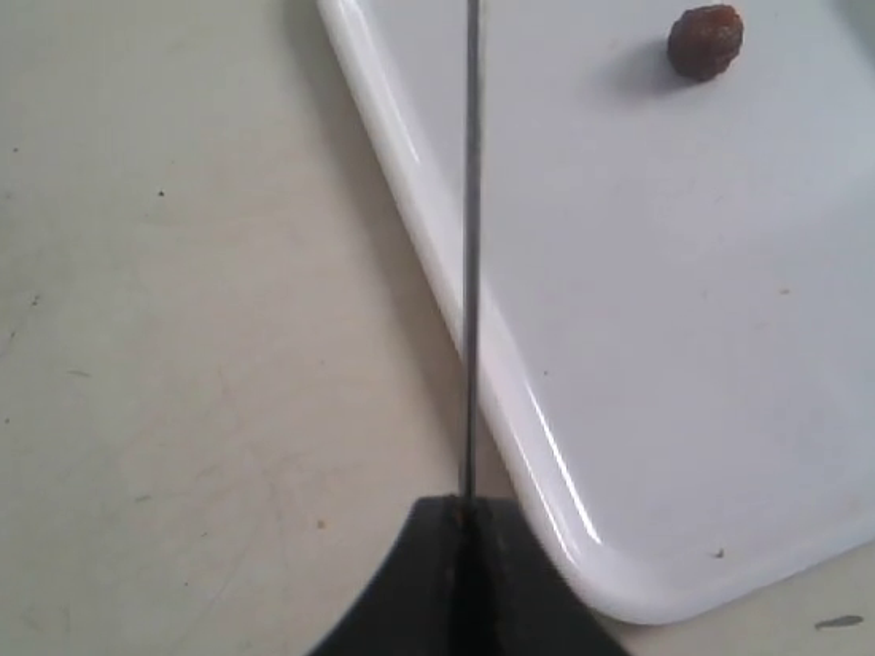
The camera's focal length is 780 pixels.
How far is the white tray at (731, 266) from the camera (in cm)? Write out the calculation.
True size ≈ 17.8 cm
Opposite edges: (729, 72), (729, 599)
Size in pixels = 599 − 72 = 527 px
Distance = focal length × true size ÷ size in pixels = 780 × 17.8 ÷ 527 = 26.3 cm
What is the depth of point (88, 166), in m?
0.269
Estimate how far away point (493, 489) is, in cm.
23.5
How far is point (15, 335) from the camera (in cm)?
25.1
